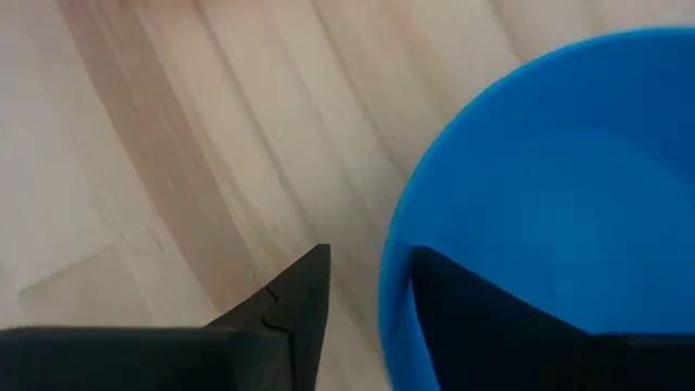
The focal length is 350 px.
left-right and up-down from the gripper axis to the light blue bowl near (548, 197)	2 in right and 1 in up
